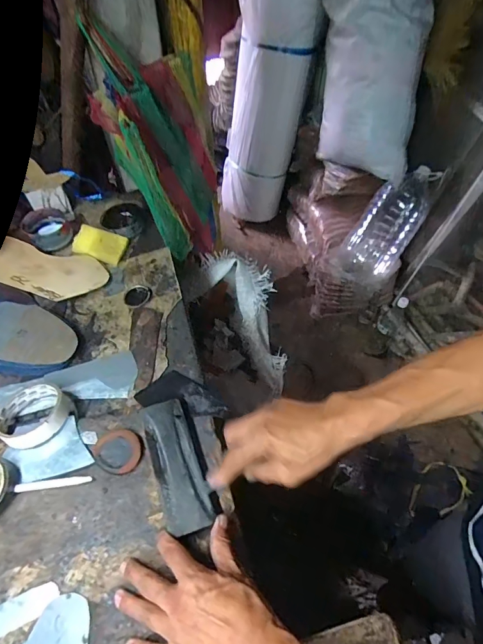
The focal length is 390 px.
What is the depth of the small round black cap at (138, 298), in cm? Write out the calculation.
Opposite edges: (124, 297), (152, 297)
Real span ≈ 4.5 cm
Span in pixels = 152 - 124 = 28 px
Distance = focal length * real span / span in pixels = 390 * 4.5 / 28 = 62.7 cm
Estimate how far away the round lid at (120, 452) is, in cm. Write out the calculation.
Opposite edges: (91, 451), (142, 451)
Real span ≈ 6.1 cm
Span in pixels = 142 - 91 = 51 px
Distance = focal length * real span / span in pixels = 390 * 6.1 / 51 = 46.6 cm
